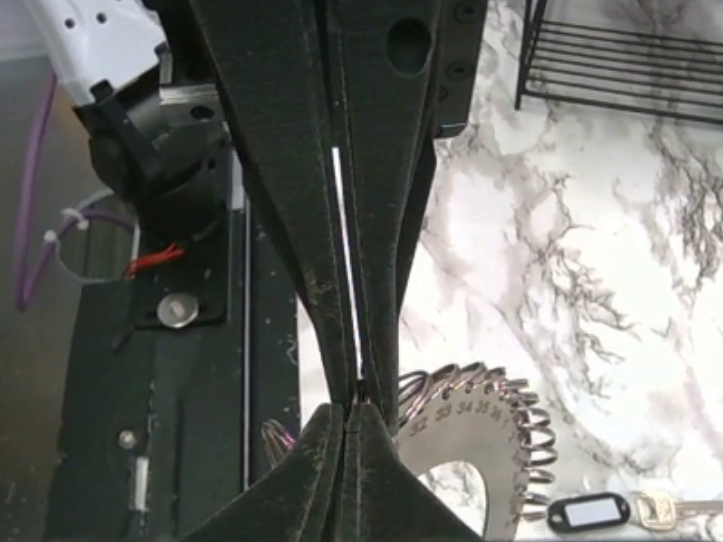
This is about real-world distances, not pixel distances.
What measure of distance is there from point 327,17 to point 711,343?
16.84 inches

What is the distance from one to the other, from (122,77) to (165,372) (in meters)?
0.195

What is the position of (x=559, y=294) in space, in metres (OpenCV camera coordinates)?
(0.141, 0.017, 0.504)

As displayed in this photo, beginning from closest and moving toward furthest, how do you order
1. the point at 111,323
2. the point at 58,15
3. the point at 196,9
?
the point at 196,9 < the point at 58,15 < the point at 111,323

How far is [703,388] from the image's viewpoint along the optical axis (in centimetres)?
44.9

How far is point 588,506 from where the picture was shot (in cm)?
40.8

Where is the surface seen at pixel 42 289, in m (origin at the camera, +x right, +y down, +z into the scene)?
(-0.244, 0.014, 0.549)

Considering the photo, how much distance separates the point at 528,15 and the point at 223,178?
27.0 centimetres

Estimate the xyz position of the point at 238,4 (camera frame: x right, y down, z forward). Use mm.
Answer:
(-20, -44, 121)

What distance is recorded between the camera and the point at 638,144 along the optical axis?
23.07 inches

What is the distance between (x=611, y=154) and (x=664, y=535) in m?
0.310

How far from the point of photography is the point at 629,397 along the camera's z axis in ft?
1.478

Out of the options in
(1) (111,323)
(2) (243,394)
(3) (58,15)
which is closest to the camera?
(3) (58,15)

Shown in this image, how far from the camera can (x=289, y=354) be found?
0.496 meters

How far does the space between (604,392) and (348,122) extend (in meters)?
0.375

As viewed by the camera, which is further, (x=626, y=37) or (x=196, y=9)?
(x=626, y=37)

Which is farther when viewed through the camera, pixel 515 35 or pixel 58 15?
pixel 515 35

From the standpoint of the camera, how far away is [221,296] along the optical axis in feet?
1.719

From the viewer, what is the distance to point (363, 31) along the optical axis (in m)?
0.125

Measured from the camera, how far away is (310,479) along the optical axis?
9.9cm

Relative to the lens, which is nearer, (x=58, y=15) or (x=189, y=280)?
(x=58, y=15)

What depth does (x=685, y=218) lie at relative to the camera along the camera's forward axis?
1.755ft

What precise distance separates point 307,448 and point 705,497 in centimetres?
37.6
